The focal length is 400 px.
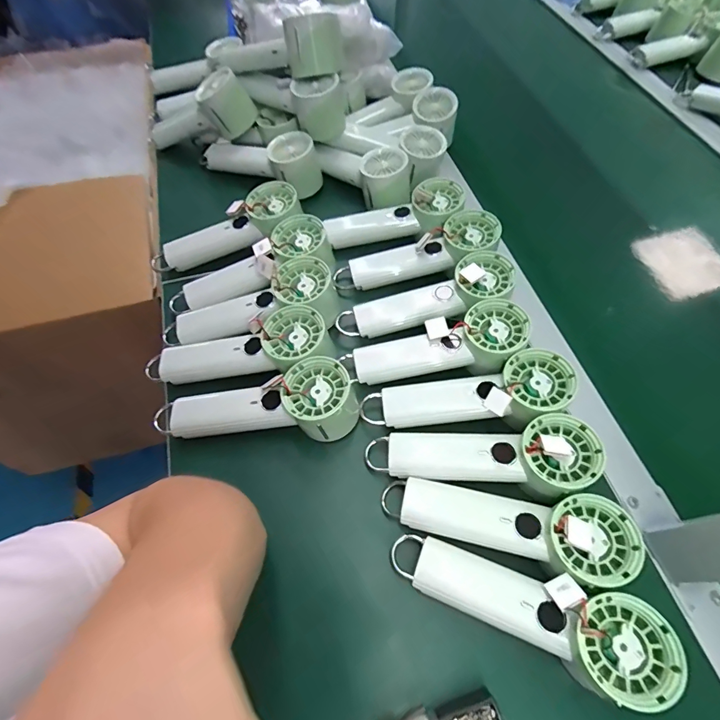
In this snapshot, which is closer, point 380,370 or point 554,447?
point 554,447

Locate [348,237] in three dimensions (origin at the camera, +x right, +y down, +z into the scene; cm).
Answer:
(-1.5, -15.6, 51.5)

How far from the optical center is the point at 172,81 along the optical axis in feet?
2.362

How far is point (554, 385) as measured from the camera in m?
0.373

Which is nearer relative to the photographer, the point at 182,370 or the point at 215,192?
the point at 182,370

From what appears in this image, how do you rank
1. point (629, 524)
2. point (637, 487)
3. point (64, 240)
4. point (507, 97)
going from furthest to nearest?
point (507, 97) → point (64, 240) → point (637, 487) → point (629, 524)

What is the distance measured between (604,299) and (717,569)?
68.4cm

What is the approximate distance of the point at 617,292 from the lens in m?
0.844

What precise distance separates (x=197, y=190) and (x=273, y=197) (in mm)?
221

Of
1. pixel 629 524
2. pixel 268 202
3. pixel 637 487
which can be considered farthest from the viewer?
pixel 268 202

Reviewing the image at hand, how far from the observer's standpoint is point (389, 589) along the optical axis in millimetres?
361

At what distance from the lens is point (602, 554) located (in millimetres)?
305

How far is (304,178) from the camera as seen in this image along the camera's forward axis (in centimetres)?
56.3

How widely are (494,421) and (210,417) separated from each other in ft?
0.903

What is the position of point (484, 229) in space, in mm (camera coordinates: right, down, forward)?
(145, -152, 469)

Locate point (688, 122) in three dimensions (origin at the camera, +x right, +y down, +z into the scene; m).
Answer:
(0.547, -0.396, 0.670)

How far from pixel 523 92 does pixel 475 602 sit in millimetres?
772

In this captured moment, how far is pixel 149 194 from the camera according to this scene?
66.6cm

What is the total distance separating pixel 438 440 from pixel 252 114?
0.536 m

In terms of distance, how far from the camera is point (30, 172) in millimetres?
611

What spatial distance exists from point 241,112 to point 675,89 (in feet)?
2.386

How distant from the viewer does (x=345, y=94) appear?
600 millimetres

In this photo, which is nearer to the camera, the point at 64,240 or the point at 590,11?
the point at 64,240
